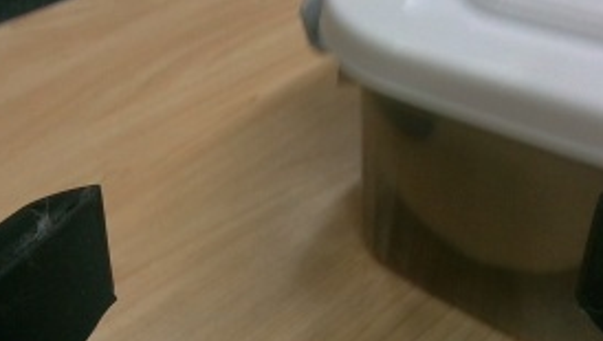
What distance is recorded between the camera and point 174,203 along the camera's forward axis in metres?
0.255

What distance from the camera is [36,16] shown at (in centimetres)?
36.4

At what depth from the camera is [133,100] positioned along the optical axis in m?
0.306

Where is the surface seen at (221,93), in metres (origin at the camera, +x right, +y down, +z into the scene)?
(-0.052, -0.050, 0.310)

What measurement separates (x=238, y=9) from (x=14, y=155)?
0.190 m

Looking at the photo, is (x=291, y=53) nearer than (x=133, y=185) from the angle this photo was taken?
No

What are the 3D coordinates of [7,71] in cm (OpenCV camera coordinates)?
(-20.0, -6.7, 32.4)

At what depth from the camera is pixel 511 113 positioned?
131mm

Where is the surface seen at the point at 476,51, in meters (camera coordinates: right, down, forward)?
(0.049, -0.033, 0.135)

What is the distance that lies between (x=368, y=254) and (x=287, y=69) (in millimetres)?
147

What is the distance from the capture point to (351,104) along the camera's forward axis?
0.991ft

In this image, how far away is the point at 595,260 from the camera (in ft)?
0.269

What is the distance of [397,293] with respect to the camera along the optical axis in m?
0.222

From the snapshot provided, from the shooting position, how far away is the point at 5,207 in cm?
25.3

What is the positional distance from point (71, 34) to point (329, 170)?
225 mm

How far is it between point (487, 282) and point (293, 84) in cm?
17.7

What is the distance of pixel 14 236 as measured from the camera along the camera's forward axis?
0.226ft

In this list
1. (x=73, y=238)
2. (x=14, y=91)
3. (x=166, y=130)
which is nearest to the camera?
(x=73, y=238)

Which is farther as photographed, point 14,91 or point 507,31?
point 14,91

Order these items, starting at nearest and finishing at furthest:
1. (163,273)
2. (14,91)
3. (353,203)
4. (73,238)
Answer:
1. (73,238)
2. (163,273)
3. (353,203)
4. (14,91)

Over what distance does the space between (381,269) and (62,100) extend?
227 mm

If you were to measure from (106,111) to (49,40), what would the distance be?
94 mm

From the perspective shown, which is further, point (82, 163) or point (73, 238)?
point (82, 163)
